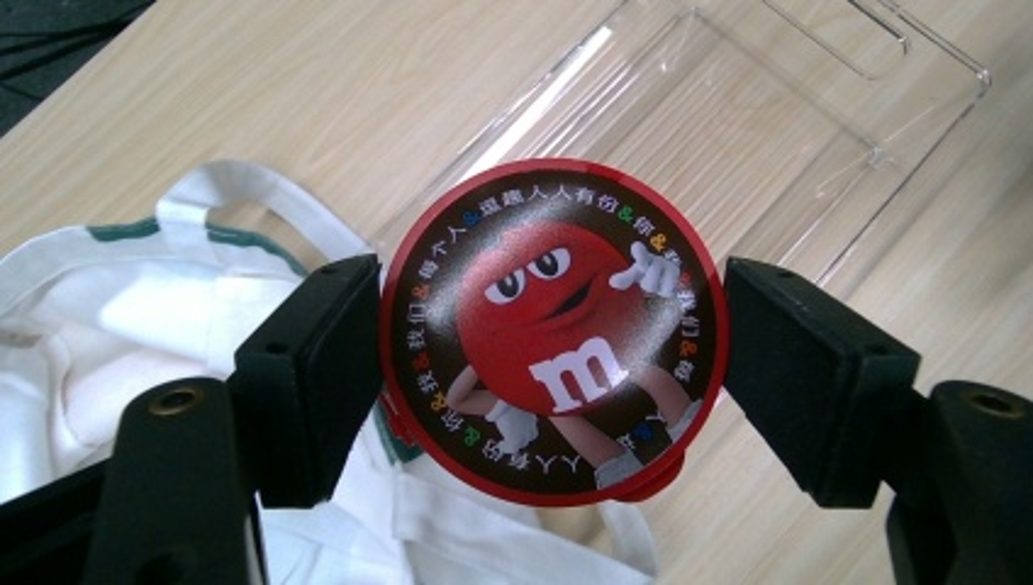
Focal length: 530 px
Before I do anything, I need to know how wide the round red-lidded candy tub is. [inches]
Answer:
2.6 in
